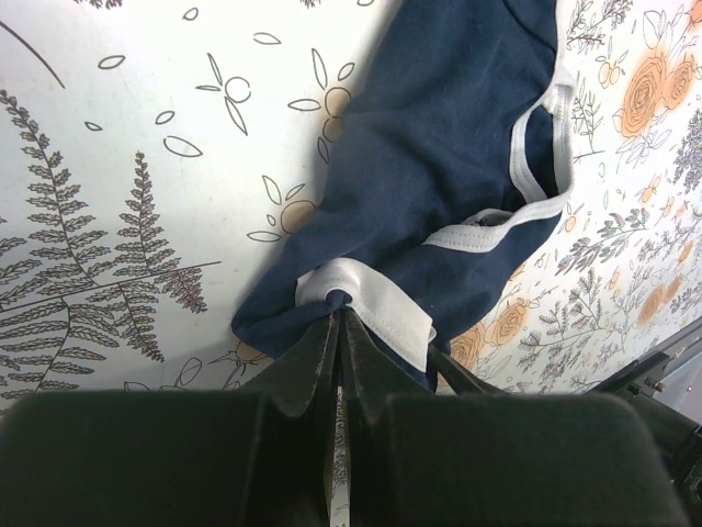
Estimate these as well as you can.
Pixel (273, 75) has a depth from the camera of 4.5 inches.
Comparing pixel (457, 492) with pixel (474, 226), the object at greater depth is pixel (474, 226).
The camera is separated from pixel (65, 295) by 4.2 inches.
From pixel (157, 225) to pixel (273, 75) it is 2.0 inches.
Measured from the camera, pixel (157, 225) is 4.5 inches away.
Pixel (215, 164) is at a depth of 4.6 inches.
